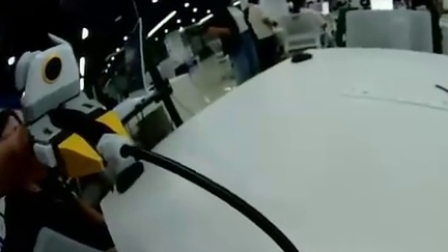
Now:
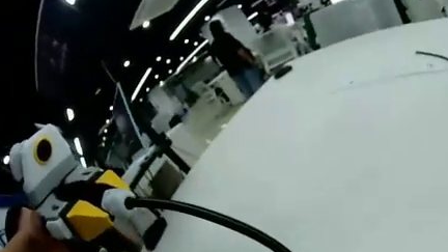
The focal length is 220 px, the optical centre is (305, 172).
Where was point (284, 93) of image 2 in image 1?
[297, 79]
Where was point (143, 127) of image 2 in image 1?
[149, 66]
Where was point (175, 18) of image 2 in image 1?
out of view
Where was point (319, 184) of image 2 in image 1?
[305, 179]
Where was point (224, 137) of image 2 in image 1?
[225, 102]
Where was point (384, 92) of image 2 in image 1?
[393, 112]
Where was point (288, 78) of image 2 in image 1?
[305, 65]
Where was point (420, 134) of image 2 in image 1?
[414, 164]
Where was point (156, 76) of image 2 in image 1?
[178, 20]
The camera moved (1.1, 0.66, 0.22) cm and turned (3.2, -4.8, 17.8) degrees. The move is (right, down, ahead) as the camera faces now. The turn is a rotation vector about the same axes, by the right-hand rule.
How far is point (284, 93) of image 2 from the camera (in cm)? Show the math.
Same point in image 1: (297, 79)
Lens distortion: too large to triangulate
Estimated depth ≈ 70.8 cm
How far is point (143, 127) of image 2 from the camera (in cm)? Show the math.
Same point in image 1: (149, 66)
Lens distortion: too large to triangulate
Estimated depth ≈ 60.6 cm
